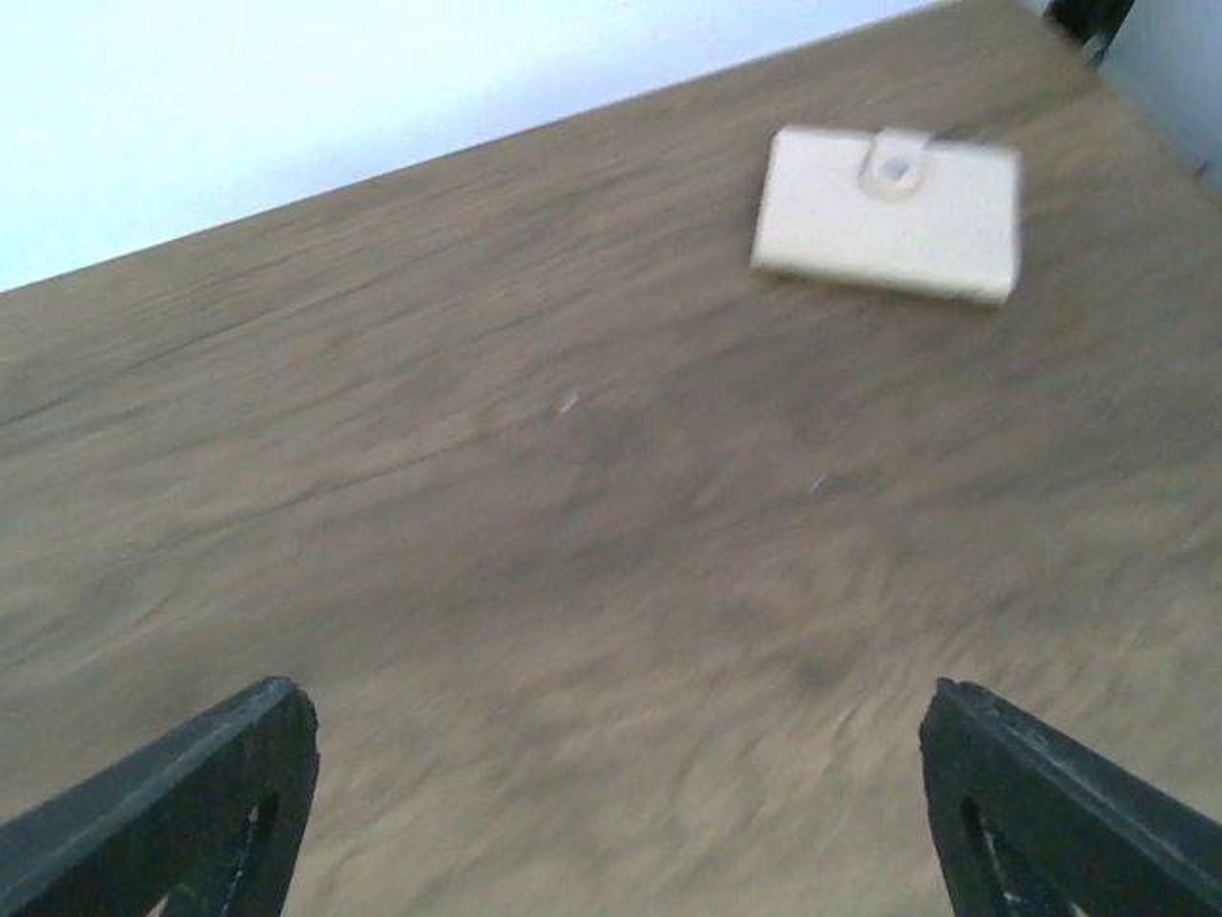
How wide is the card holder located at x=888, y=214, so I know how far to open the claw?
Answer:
Approximately 4.2 inches.
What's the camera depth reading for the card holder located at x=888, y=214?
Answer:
Approximately 12.6 inches.
